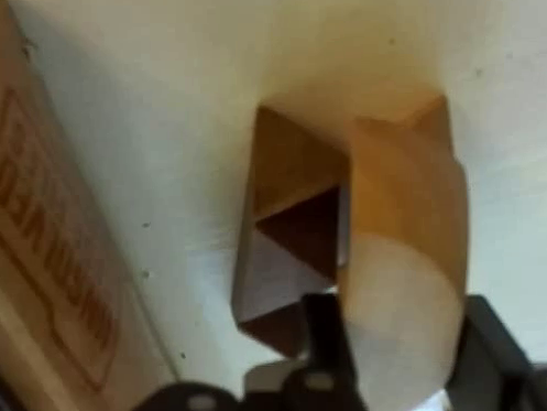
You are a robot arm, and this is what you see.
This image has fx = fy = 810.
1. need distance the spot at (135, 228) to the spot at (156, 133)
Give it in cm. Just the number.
2.8
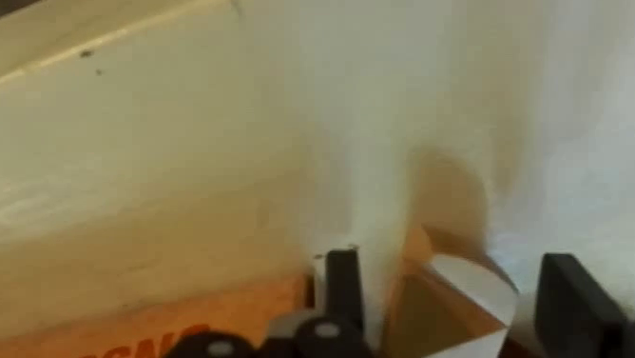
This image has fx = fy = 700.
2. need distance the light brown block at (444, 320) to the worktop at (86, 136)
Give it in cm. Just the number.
9.6
